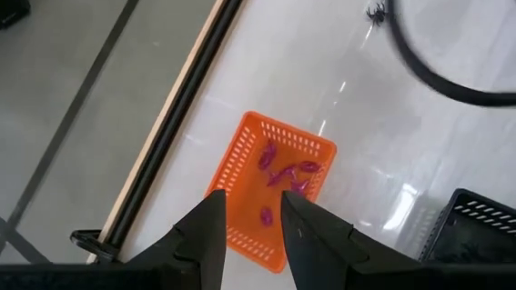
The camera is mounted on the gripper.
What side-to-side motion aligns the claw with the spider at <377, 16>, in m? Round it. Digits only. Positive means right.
0.19
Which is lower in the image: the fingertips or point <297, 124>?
the fingertips
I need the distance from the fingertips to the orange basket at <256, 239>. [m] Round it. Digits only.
0.28
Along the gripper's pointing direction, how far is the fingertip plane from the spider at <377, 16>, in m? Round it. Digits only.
0.33
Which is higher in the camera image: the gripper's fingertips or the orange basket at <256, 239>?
the gripper's fingertips
